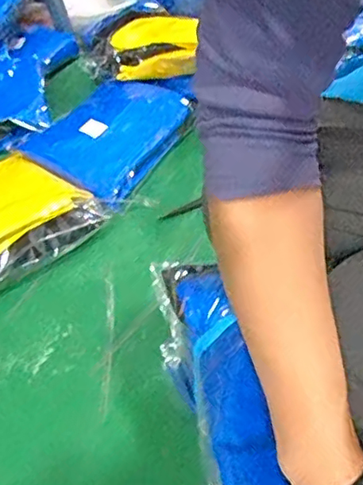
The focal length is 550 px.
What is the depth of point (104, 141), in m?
0.915
